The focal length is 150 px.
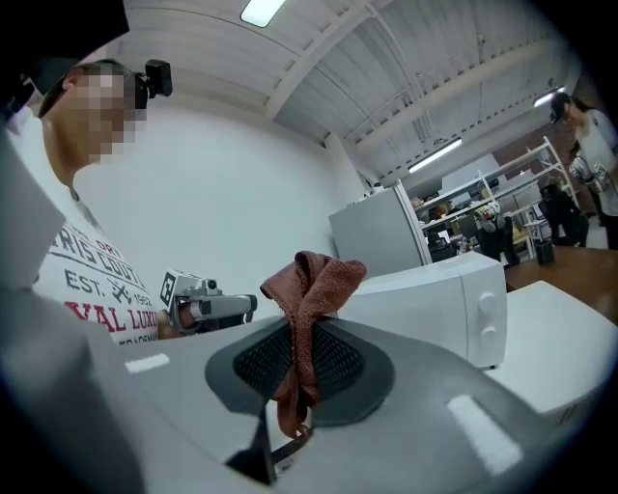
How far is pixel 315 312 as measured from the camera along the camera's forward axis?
0.093 metres

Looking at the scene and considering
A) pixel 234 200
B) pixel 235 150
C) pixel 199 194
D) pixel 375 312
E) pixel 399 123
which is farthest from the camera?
pixel 399 123

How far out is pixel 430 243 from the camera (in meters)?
1.830

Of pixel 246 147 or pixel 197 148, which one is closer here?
pixel 197 148

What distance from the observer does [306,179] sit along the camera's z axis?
1303 mm

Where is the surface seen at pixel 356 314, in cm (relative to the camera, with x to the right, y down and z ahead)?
(15.5, 22.0, 41.4)

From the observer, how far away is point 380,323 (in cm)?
35.4

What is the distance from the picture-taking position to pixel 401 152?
2.431 m

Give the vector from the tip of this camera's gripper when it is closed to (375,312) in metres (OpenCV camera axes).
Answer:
(0.200, 0.142, 0.263)

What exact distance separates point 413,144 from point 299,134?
2.386m

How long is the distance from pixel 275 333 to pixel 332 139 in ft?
7.656

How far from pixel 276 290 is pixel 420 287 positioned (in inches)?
13.67

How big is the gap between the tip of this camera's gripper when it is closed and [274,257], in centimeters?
75.4

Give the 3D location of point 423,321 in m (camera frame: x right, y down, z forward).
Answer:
(0.280, 0.189, 0.270)

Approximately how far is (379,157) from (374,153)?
0.202m

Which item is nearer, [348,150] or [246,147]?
[246,147]

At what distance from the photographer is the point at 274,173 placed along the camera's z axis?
106.8 centimetres

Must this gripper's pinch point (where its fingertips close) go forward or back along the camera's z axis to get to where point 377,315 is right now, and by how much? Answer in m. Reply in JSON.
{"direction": "forward", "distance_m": 0.258}

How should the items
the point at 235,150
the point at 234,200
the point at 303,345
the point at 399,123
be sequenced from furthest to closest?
the point at 399,123
the point at 235,150
the point at 234,200
the point at 303,345

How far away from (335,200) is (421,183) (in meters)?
3.054

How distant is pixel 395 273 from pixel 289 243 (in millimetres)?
633

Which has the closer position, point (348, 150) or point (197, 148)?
point (197, 148)

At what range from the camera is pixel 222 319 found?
0.686 ft

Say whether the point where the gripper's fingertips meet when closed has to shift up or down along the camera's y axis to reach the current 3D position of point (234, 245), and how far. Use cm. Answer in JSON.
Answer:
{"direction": "up", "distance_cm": 4.2}

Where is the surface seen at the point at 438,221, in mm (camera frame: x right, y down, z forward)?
(2793, -465, 2453)

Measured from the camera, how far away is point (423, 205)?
8.456ft

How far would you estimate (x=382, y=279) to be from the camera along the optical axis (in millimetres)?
529
